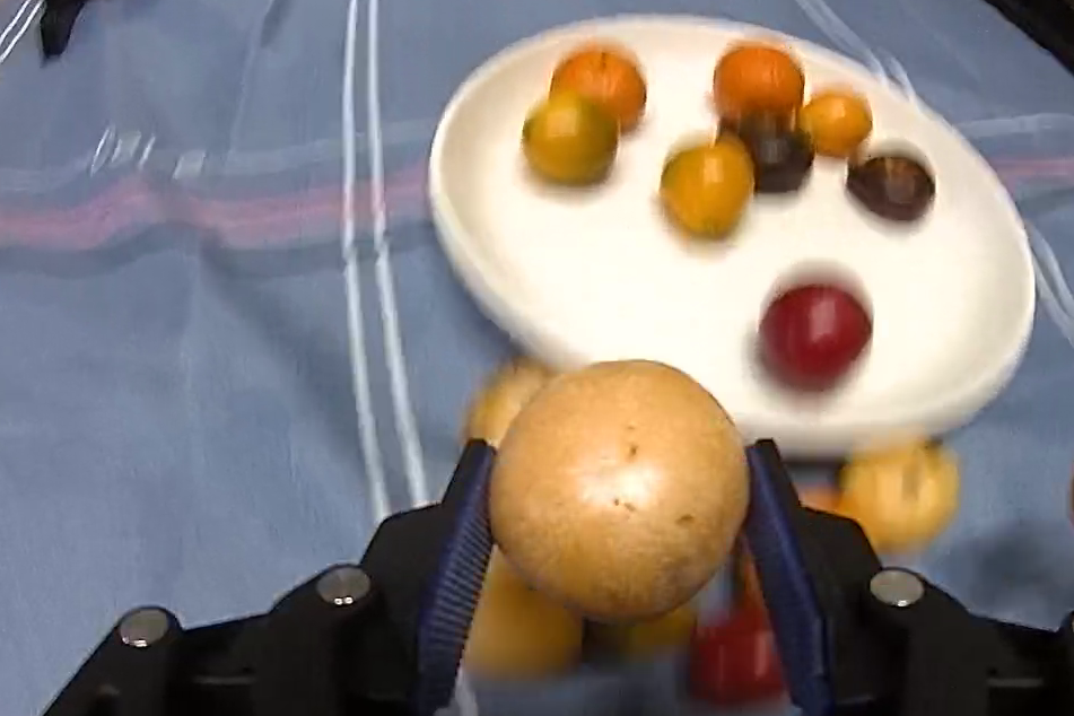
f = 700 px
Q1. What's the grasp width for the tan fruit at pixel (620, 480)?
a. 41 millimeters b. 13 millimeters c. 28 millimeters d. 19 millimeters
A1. a. 41 millimeters

